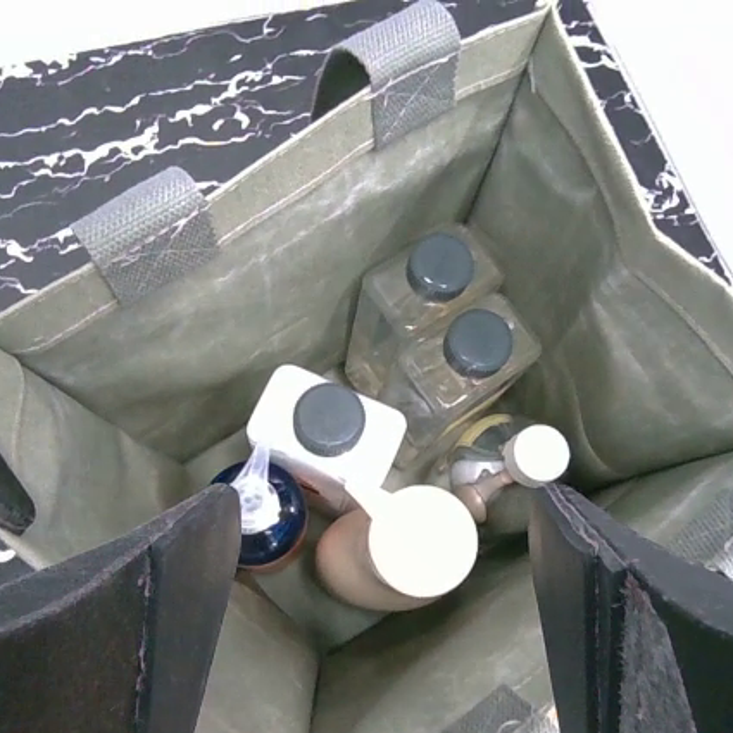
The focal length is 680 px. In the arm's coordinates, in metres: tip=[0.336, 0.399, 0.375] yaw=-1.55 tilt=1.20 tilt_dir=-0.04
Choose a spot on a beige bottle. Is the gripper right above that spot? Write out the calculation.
Beige bottle: at (399, 551)
Spot straight below the gripper: (332, 585)
Error right in the picture: about 0.023 m
Error up in the picture: about 0.007 m
Picture right, in the arm's axes = (cos(yaw), sin(yaw)) = (cos(-1.55), sin(-1.55)) = (0.021, -1.000)
Picture up, in the arm's axes = (-sin(yaw), cos(yaw)) = (1.000, 0.021)
Move = error right * picture right + error up * picture up = 0.023 * (0.021, -1.000) + 0.007 * (1.000, 0.021) = (0.007, -0.023) m
Target = tip + move = (0.336, 0.399) + (0.007, -0.023) = (0.343, 0.376) m
Length of the move = sqrt(0.007^2 + (-0.023)^2) = 0.024 m
Lined up (within 0.02 m)? 0.024 >= 0.02, so no
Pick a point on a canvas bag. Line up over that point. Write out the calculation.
Canvas bag: at (119, 380)
Spot straight below the gripper: (332, 585)
Error right in the picture: about -0.099 m
Error up in the picture: about 0.078 m
Picture right, in the arm's axes = (cos(yaw), sin(yaw)) = (cos(-1.55), sin(-1.55)) = (0.021, -1.000)
Picture up, in the arm's axes = (-sin(yaw), cos(yaw)) = (1.000, 0.021)
Move = error right * picture right + error up * picture up = -0.099 * (0.021, -1.000) + 0.078 * (1.000, 0.021) = (0.076, 0.101) m
Target = tip + move = (0.336, 0.399) + (0.076, 0.101) = (0.412, 0.500) m
Length of the move = sqrt(0.076^2 + 0.101^2) = 0.126 m
Lined up already (within 0.02 m)? 0.126 >= 0.02, so no
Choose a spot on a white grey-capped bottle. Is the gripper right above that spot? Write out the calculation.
White grey-capped bottle: at (414, 292)
Spot straight below the gripper: (332, 585)
Error right in the picture: about 0.037 m
Error up in the picture: about 0.153 m
Picture right, in the arm's axes = (cos(yaw), sin(yaw)) = (cos(-1.55), sin(-1.55)) = (0.021, -1.000)
Picture up, in the arm's axes = (-sin(yaw), cos(yaw)) = (1.000, 0.021)
Move = error right * picture right + error up * picture up = 0.037 * (0.021, -1.000) + 0.153 * (1.000, 0.021) = (0.154, -0.034) m
Target = tip + move = (0.336, 0.399) + (0.154, -0.034) = (0.490, 0.365) m
Length of the move = sqrt(0.154^2 + (-0.034)^2) = 0.158 m
Lined up (within 0.02 m)? 0.158 >= 0.02, so no
